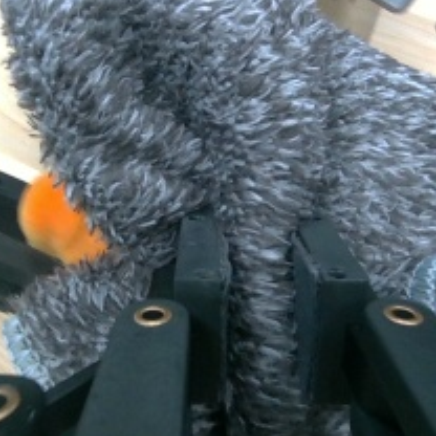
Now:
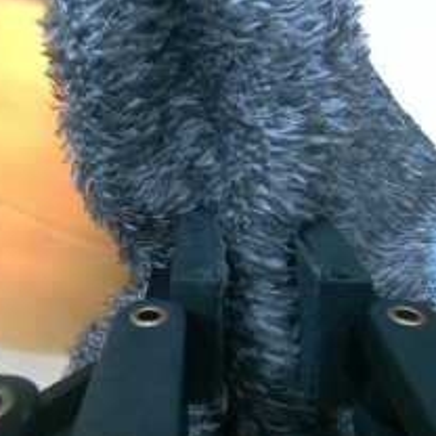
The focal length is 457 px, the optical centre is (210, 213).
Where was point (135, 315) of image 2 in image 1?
on the gripper
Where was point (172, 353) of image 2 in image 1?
on the gripper
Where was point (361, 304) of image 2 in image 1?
on the gripper
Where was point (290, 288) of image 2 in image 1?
moved
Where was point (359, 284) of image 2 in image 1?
on the gripper
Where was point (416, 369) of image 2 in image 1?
on the gripper
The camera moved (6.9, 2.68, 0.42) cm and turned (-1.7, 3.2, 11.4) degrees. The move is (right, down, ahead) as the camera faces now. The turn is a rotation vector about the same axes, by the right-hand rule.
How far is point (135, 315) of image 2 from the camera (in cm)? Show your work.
Match in image 1: it moves with the camera, so can't triangulate
Depth by eye ≈ 7.1 cm
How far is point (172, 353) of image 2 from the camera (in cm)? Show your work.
Match in image 1: it moves with the camera, so can't triangulate
Depth by eye ≈ 6.2 cm
